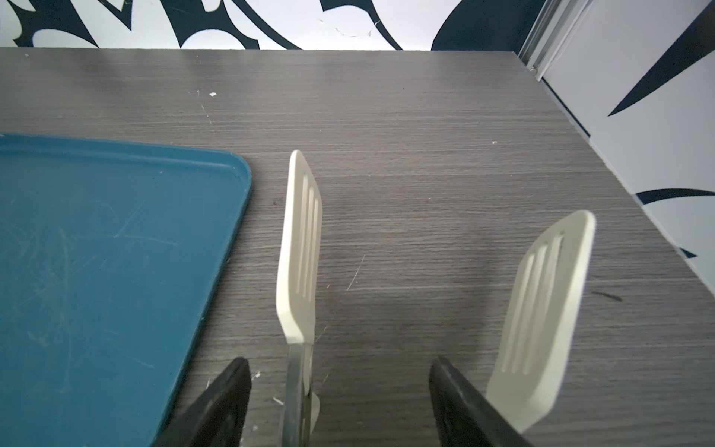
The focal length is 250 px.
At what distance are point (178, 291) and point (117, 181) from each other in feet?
0.398

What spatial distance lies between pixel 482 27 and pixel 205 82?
1.274 ft

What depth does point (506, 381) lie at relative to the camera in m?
0.107

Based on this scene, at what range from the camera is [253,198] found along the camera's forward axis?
0.206 metres

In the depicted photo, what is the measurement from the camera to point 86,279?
160 millimetres

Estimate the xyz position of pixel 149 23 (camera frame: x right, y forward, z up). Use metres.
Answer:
(-0.267, 0.350, 0.267)

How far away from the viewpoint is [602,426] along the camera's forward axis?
5.08 inches

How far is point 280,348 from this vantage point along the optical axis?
0.477 ft

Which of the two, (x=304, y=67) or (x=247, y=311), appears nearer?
(x=247, y=311)

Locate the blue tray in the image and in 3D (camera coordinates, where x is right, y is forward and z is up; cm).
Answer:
(116,232), at (-16.2, 18.0, -0.4)

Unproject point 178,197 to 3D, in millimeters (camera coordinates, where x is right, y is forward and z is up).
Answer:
(-129, 199, 22)

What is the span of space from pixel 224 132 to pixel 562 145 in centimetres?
34.3

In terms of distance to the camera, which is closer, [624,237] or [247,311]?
[247,311]

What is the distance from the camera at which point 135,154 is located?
22.3 cm

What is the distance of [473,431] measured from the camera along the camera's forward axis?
0.229 ft

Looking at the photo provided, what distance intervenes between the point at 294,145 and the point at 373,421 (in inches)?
8.42

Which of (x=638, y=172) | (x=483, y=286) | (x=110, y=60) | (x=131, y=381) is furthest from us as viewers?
(x=110, y=60)

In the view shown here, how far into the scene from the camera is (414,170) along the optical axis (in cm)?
22.9
